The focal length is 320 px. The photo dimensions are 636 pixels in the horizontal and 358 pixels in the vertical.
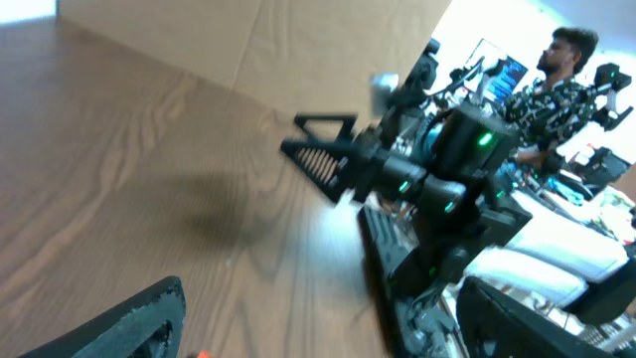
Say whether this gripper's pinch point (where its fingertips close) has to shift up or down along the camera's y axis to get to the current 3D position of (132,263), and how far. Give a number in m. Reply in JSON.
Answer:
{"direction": "down", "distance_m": 0.054}

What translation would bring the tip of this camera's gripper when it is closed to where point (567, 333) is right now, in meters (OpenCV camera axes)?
(0.049, -0.004, -0.034)

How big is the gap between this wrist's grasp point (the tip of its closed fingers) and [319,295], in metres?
0.352

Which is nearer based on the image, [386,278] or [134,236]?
[134,236]

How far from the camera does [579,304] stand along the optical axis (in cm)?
44.3

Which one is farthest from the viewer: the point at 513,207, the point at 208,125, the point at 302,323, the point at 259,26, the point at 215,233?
the point at 259,26

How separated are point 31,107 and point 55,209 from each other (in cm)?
21.5

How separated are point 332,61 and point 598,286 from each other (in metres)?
0.691

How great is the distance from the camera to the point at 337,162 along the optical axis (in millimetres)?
316

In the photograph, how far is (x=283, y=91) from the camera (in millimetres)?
868

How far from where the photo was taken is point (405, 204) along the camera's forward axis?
14.61 inches

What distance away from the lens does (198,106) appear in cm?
70.2

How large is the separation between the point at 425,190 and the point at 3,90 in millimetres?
592

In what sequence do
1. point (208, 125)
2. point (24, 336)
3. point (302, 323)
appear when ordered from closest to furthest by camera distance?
point (24, 336) → point (302, 323) → point (208, 125)

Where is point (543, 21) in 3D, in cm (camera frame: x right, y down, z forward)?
(197.5, -140.2, 282.9)

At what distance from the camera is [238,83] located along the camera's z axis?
0.848 meters

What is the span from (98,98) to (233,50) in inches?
13.83

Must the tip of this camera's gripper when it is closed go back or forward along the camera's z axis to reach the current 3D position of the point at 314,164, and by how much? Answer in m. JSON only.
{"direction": "forward", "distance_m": 0.231}

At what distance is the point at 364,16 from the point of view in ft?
2.550

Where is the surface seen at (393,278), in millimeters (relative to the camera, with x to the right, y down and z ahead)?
(103, 140, 456)

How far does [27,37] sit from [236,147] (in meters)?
0.441

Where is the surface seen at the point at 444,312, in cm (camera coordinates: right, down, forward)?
(17.6, 18.9, 45.5)

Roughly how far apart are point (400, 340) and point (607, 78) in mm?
1818

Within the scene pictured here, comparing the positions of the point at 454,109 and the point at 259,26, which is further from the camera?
the point at 259,26

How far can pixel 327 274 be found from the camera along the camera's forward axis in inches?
18.28

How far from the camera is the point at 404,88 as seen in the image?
0.327 meters

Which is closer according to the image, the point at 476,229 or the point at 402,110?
the point at 402,110
